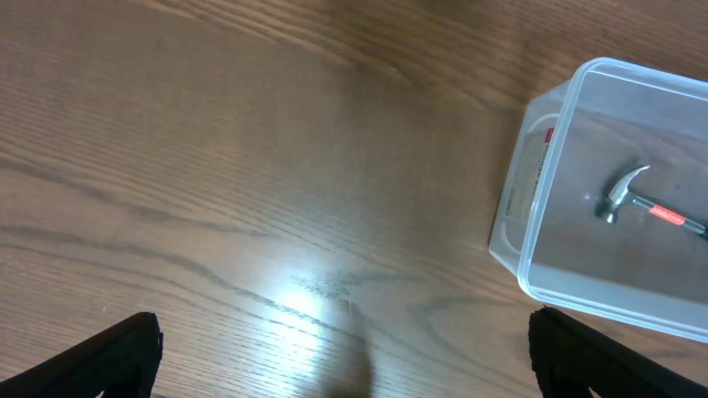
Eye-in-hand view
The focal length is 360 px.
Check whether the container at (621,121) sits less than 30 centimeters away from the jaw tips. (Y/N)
N

